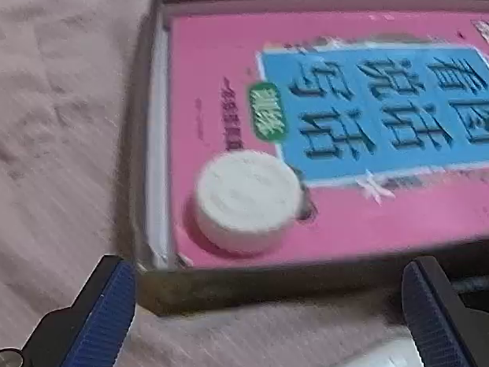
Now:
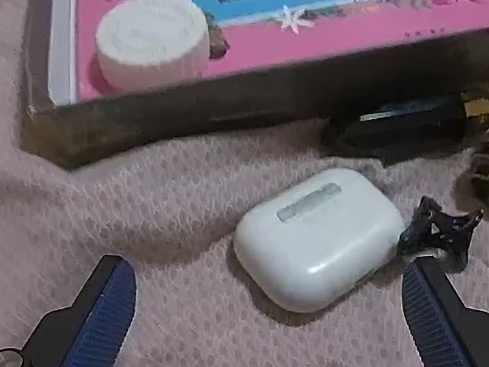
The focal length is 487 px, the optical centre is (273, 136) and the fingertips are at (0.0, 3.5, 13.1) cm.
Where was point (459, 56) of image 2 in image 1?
out of view
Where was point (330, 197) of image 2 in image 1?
out of view
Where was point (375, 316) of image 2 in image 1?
out of view
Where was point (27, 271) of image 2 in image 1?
out of view
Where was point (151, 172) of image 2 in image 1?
[247, 336]
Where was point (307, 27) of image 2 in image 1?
[388, 197]
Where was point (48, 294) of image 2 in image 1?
out of view
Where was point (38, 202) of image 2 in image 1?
[141, 352]
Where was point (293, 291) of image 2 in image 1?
out of view
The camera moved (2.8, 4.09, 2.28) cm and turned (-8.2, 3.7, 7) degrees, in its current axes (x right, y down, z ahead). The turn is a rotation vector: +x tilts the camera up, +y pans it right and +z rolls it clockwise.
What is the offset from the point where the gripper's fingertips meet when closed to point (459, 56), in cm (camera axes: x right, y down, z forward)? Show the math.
Match in image 1: out of view, so can't triangulate
Depth by eye ~ 19.6 cm
Right of the camera ~ 8.0 cm
Down from the camera ~ -3.5 cm
From the fingertips = (right, down, depth) - fingertips = (8.0, -3.5, 19.6) - (0.0, 3.5, 13.1) = (8.0, -7.0, 6.5) cm
Between the fingers? no
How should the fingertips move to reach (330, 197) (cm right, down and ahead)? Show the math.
Match in image 1: out of view, so can't triangulate
Depth by eye ~ 17.2 cm
Right of the camera = (x - centre x) * depth / focal length = (330 - 273) * 17.2 / 487 = 2.0 cm
Down from the camera = (y - centre y) * depth / focal length = (197 - 136) * 17.2 / 487 = 2.2 cm
From the fingertips = (right, down, depth) - fingertips = (2.0, 2.2, 17.2) - (0.0, 3.5, 13.1) = (2.0, -1.3, 4.1) cm
Between the fingers? no
